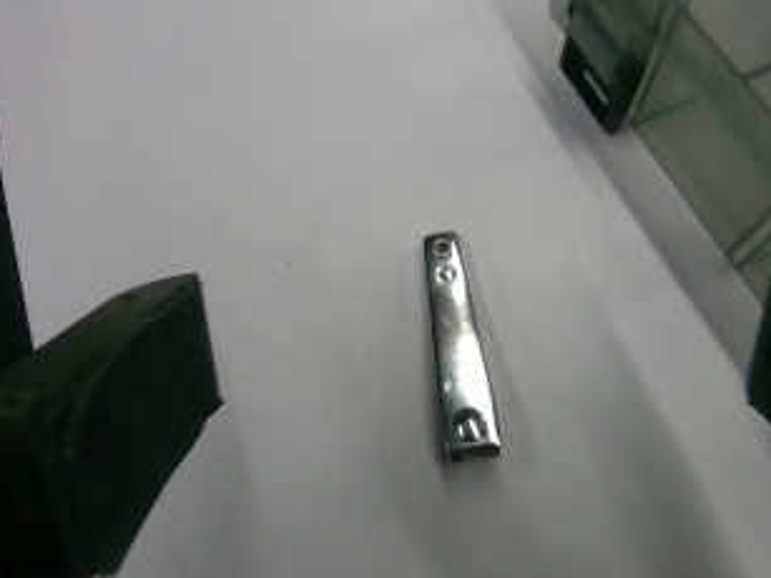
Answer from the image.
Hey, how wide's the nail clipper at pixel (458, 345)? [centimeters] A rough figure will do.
Just about 1 cm.
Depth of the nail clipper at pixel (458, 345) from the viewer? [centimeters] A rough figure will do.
Maybe 13 cm.
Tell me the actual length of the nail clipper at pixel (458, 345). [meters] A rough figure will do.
Approximately 0.06 m.
